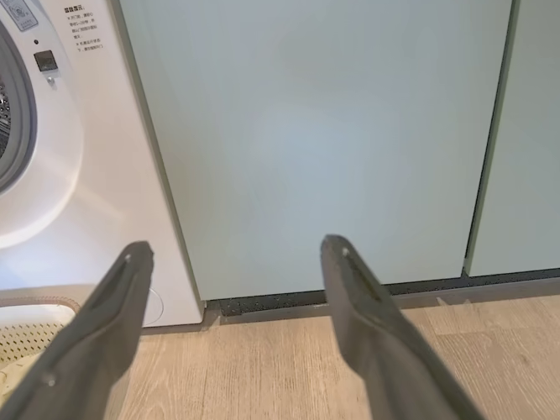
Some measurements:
Operator: Compute the depth of the surface at (x=555, y=173) in camera coordinates.
Robot: 571 mm
Operator: Compute the depth of the surface at (x=169, y=147) in camera coordinates.
Robot: 510 mm
Operator: Compute the depth of the surface at (x=297, y=296) in camera coordinates.
Robot: 701 mm
Operator: Compute the depth of the surface at (x=499, y=285) in camera coordinates.
Robot: 750 mm
Operator: Compute the depth of the surface at (x=17, y=47) in camera coordinates.
Robot: 443 mm
Operator: Compute the depth of the surface at (x=68, y=347) in camera coordinates.
Robot: 71 mm
